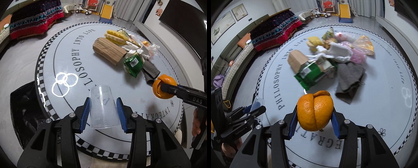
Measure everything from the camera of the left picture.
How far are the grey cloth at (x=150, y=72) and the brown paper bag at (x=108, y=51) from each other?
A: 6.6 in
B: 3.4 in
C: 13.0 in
A
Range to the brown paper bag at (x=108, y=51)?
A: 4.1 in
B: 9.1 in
B
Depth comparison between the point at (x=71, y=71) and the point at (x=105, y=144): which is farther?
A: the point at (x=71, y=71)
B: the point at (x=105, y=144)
A
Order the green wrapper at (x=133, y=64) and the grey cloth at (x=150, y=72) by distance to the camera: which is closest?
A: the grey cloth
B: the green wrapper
B
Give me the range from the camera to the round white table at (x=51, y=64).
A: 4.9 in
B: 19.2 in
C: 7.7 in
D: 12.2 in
C
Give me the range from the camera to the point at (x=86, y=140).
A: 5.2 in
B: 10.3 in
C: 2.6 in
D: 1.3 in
A
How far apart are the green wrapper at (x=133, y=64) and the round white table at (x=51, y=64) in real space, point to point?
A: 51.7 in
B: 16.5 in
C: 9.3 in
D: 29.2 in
C
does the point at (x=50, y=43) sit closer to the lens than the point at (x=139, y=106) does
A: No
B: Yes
A
